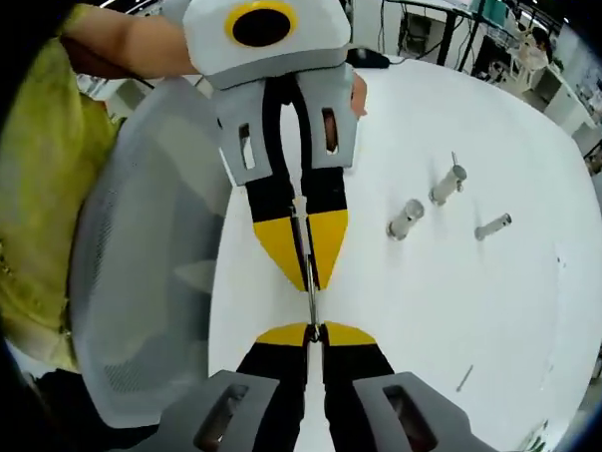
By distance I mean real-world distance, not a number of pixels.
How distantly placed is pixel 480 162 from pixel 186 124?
0.44 meters

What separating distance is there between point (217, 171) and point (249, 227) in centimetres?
11.3

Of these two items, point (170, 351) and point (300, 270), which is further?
point (170, 351)

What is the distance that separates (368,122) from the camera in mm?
283

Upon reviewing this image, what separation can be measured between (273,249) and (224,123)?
0.250ft

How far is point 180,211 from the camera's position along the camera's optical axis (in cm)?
24.2

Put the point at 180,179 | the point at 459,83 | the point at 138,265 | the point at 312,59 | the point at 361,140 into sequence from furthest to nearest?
the point at 459,83
the point at 361,140
the point at 180,179
the point at 138,265
the point at 312,59

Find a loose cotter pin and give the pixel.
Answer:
(463, 378)

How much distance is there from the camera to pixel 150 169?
0.635 ft

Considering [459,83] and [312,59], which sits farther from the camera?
[459,83]

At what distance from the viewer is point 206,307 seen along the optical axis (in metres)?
0.27

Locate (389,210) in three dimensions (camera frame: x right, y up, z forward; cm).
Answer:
(10.5, 1.9, 23.6)

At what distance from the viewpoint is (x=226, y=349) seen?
210mm

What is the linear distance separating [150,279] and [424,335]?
31.9 cm

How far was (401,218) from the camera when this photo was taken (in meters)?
0.19

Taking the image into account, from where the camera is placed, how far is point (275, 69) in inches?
3.43

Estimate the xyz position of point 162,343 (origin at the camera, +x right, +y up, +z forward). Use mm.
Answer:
(-171, -141, 186)

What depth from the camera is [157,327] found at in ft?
0.62
